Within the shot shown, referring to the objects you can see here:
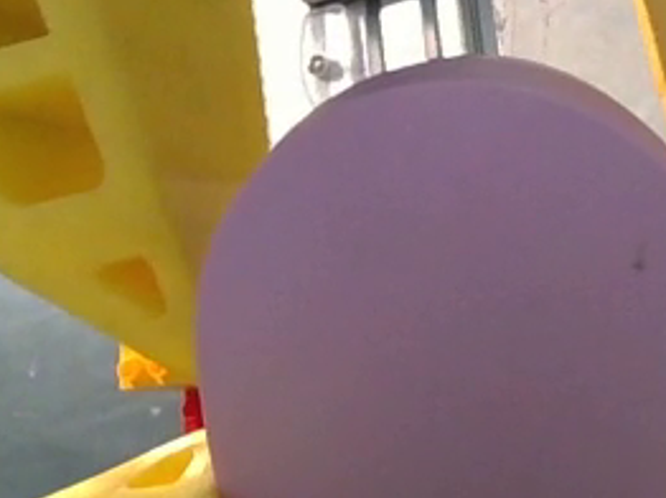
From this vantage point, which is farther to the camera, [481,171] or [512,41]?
[512,41]

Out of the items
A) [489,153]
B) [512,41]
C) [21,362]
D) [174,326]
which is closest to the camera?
[489,153]

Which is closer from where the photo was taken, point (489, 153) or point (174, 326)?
point (489, 153)

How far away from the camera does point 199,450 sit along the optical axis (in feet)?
0.296

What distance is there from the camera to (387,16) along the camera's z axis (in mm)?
463

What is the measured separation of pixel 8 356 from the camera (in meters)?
0.562

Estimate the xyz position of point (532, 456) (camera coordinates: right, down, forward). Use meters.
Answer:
(0.014, 0.015, 0.072)

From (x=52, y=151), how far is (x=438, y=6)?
0.377 metres

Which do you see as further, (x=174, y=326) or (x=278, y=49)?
(x=278, y=49)

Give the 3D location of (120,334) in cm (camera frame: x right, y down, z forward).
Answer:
(-1.8, 0.7, 9.4)

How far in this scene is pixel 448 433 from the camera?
7.3 cm

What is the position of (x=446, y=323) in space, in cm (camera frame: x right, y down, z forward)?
(0.8, 0.5, 7.1)

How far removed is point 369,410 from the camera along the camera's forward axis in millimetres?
74

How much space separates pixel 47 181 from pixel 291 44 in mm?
409

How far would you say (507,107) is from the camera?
0.068m

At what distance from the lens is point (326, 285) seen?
7.3 centimetres

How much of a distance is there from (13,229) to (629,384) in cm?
5.2

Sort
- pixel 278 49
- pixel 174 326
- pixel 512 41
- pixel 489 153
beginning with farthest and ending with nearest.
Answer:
pixel 278 49, pixel 512 41, pixel 174 326, pixel 489 153

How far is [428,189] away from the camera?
2.75 inches

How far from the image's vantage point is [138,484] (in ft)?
0.282
